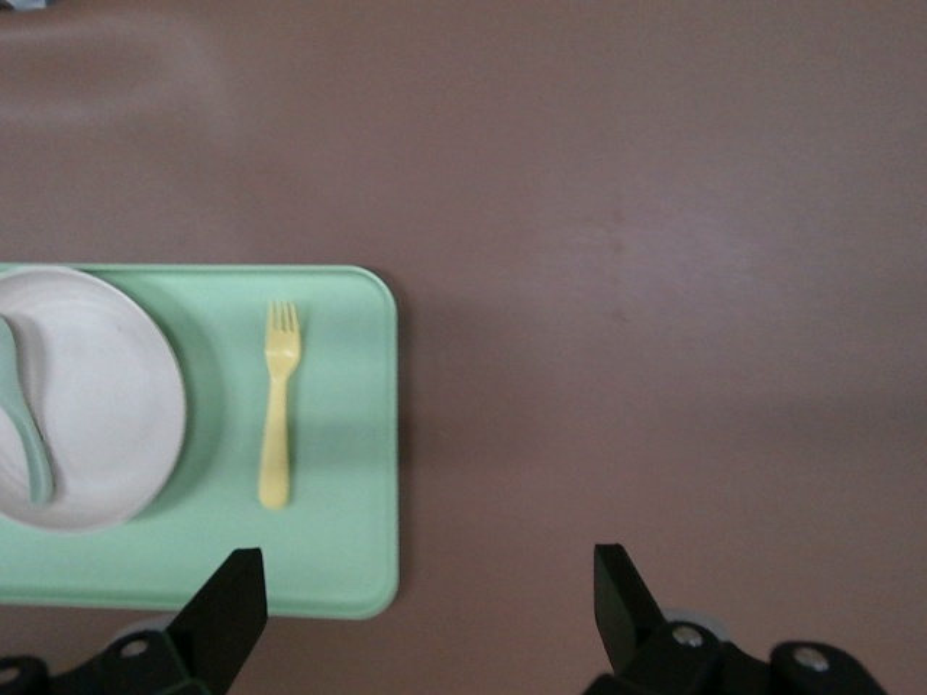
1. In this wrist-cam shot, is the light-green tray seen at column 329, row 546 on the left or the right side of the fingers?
Confirmed: left.
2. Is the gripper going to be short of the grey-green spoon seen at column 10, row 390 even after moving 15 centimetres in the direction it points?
yes
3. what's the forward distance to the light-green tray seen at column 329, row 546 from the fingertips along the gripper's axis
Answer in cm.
25.3 centimetres forward.
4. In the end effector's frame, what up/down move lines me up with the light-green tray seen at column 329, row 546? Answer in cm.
The TCP, moving up or down in the tool frame to center on the light-green tray seen at column 329, row 546, needs to go 12.1 centimetres down.
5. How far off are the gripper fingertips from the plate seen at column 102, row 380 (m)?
The fingertips are 0.375 metres from the plate seen at column 102, row 380.
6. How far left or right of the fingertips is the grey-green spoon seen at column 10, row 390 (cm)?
That's 32.5 centimetres to the left.
